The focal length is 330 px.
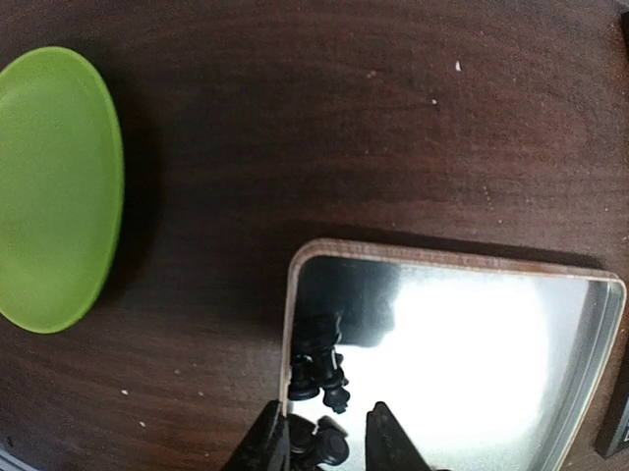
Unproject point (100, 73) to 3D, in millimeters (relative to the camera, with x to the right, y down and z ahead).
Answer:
(-114, -88, 127)

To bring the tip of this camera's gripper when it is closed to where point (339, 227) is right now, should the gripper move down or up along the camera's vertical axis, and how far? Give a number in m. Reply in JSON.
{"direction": "up", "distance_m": 0.060}

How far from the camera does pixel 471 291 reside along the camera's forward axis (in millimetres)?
135

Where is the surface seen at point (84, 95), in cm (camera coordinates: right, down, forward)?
(-11.3, -7.1, 11.8)

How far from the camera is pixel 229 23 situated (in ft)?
0.403

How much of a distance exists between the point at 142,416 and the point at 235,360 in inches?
3.05

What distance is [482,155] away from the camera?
0.128 meters

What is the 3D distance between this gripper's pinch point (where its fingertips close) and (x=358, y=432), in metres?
0.069

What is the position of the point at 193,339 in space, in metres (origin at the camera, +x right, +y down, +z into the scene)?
(-0.061, 0.044, 0.144)

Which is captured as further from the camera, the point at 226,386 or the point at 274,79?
the point at 226,386

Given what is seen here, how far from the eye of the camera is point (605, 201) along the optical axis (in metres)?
0.127

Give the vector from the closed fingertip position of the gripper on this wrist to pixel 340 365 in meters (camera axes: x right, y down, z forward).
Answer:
(0.006, -0.001, 0.043)

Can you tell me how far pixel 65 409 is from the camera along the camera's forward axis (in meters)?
0.157

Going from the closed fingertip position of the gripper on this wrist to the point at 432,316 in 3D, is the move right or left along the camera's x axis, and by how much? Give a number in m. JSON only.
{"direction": "right", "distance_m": 0.047}

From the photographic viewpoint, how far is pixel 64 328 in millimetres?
126

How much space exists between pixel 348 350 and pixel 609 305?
0.146 metres

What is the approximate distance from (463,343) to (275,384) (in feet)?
0.292

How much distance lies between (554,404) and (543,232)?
0.102 meters

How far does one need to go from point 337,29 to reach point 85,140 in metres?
0.125

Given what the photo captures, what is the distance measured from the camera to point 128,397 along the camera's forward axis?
15.1cm

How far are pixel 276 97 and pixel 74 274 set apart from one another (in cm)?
12.9

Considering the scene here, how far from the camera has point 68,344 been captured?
0.149 metres

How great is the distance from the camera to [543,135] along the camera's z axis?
0.125 m
